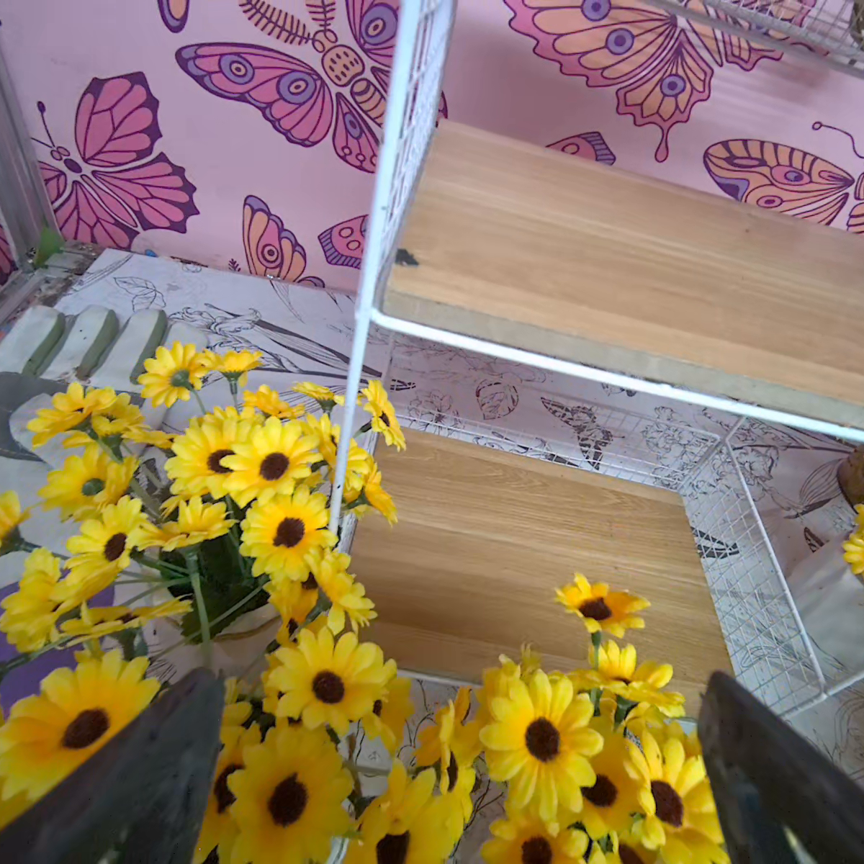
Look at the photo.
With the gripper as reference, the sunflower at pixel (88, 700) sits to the left.
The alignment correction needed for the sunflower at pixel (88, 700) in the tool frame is 11 cm left and 4 cm down.
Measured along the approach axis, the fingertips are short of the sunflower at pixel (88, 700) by 3 cm.
